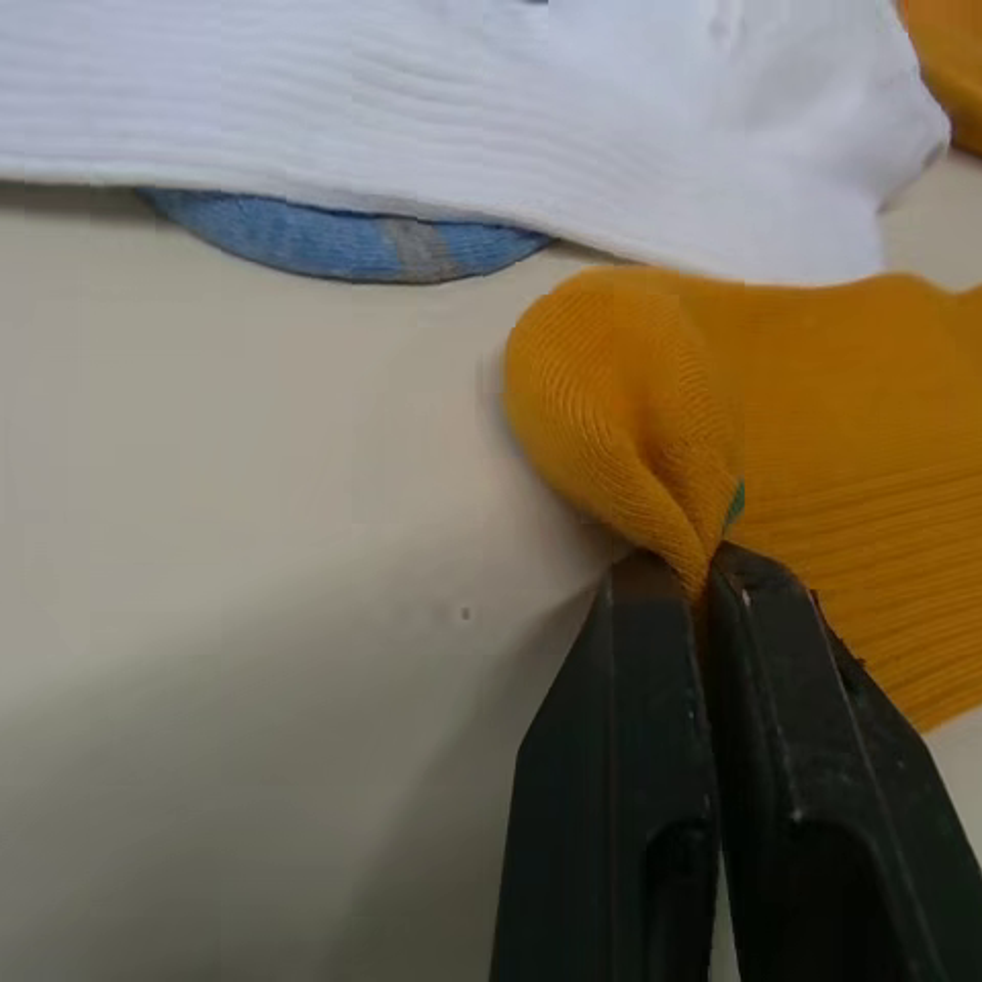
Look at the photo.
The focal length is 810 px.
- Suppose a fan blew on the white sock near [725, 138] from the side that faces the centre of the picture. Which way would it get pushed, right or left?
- right
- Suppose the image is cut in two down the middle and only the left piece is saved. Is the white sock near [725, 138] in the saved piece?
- no
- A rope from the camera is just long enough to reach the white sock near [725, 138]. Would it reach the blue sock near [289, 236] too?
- yes
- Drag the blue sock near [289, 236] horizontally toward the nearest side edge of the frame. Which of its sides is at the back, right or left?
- right
